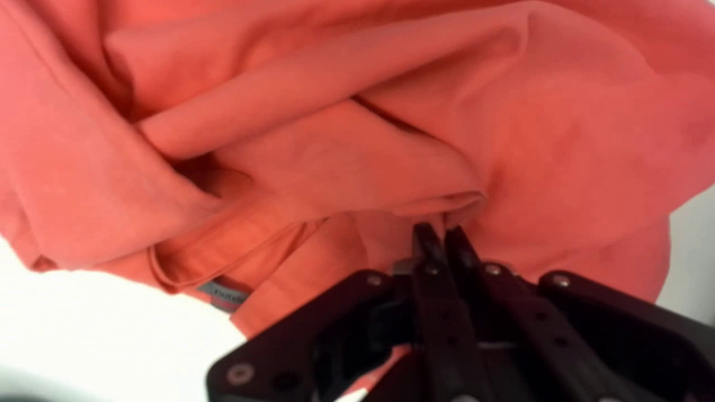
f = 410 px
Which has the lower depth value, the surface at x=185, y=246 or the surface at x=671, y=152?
the surface at x=671, y=152

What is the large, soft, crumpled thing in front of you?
A piece of clothing

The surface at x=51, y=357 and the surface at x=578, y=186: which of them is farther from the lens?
the surface at x=51, y=357

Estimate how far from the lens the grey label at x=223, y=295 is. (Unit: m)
0.208 metres

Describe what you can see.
A black gripper is at a crumpled orange-red garment with a small grey label, lying on a white surface.

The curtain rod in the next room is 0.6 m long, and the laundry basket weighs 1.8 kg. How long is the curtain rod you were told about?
0.6 m

